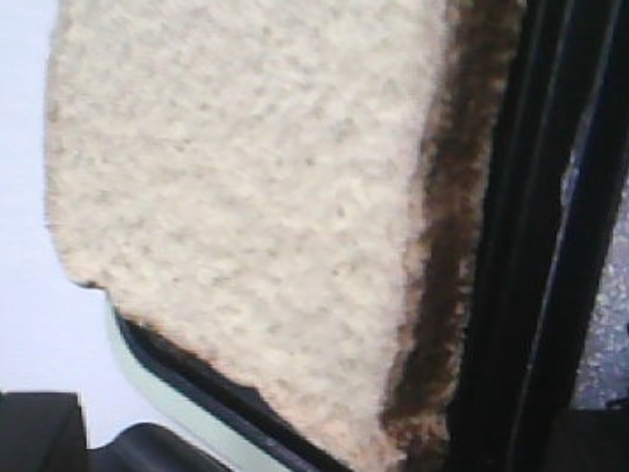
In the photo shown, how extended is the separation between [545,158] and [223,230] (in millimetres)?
68

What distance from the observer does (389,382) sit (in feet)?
0.486

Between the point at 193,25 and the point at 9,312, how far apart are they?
0.293 meters

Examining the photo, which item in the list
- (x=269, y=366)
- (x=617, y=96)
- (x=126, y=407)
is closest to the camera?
(x=617, y=96)

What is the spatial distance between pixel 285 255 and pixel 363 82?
3.7 centimetres

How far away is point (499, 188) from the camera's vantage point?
149 mm

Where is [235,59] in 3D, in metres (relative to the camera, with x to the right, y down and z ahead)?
(-0.016, -0.036, 0.176)

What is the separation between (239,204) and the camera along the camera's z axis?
17.5cm

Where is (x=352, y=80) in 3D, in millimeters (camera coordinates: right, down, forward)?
(7, -27, 151)

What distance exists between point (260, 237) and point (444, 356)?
0.044m

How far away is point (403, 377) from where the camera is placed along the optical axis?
0.490 feet

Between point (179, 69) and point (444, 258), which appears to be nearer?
point (444, 258)

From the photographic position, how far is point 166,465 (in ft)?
0.683

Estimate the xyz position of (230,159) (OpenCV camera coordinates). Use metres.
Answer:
(-0.017, -0.016, 0.178)

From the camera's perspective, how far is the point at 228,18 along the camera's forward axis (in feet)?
0.582

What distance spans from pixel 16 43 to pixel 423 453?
34.9 centimetres

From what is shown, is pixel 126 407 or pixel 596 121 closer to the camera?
pixel 596 121

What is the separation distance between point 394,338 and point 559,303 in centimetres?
2.8

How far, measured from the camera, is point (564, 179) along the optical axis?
0.141 m

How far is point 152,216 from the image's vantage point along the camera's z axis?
7.88 inches

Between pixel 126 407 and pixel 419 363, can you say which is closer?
pixel 419 363

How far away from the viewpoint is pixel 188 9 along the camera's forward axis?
0.617 ft

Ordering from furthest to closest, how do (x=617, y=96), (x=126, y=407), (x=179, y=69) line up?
(x=126, y=407) > (x=179, y=69) > (x=617, y=96)
